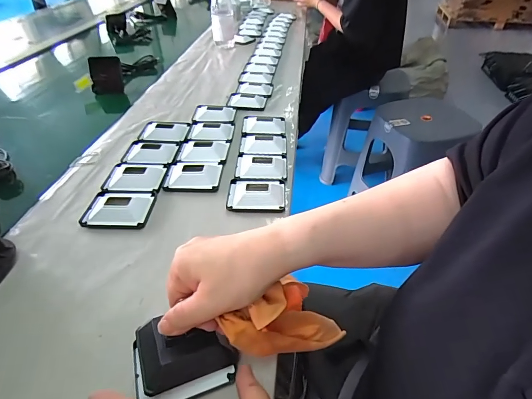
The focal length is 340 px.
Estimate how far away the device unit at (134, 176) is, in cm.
48.7
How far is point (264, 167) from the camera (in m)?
0.52
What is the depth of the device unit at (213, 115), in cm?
64.7
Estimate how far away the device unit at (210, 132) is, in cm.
59.8
